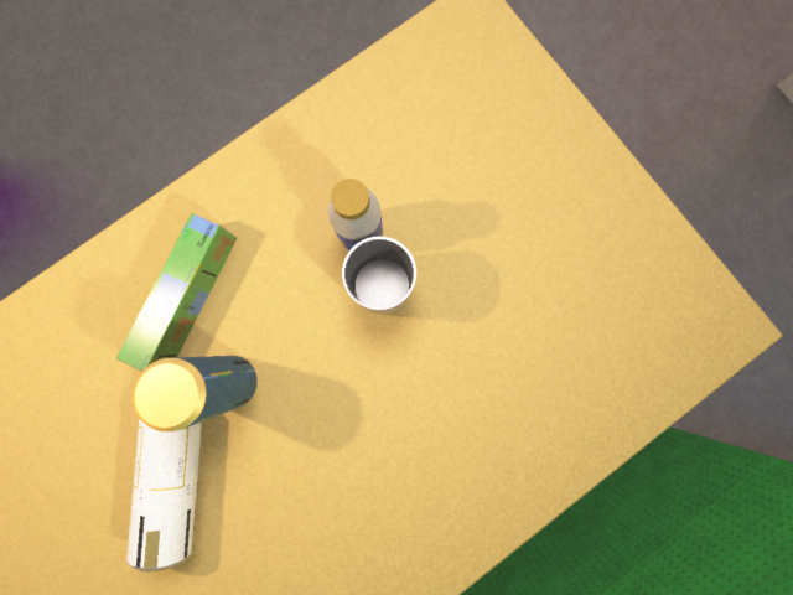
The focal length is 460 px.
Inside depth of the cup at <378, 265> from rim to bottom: 8 cm
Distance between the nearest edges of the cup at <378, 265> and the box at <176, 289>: 13 cm
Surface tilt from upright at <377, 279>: 90°
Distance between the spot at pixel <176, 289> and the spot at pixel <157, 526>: 21 cm
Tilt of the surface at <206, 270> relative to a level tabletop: 90°
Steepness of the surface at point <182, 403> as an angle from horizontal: 0°
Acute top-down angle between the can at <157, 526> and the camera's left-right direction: 88°
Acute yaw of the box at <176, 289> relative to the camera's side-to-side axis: 65°
